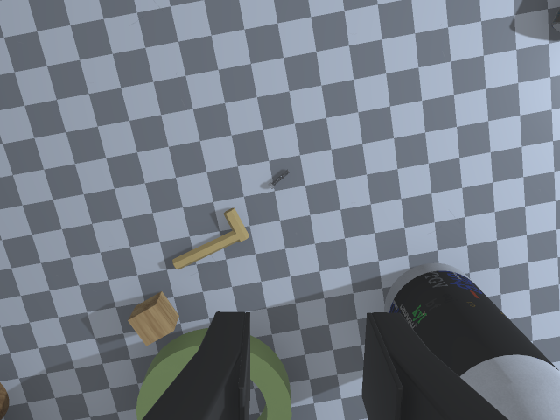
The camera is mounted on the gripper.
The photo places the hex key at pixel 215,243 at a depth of 14 in.
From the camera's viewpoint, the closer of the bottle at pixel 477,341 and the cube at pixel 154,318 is the bottle.
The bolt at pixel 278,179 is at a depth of 14 in.
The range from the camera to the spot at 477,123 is 14 in.
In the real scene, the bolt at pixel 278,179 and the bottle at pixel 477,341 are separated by 6 in, point to point.
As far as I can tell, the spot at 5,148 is 14 in from the camera.
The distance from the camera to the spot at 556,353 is 16 in.
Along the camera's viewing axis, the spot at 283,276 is 15 in out.
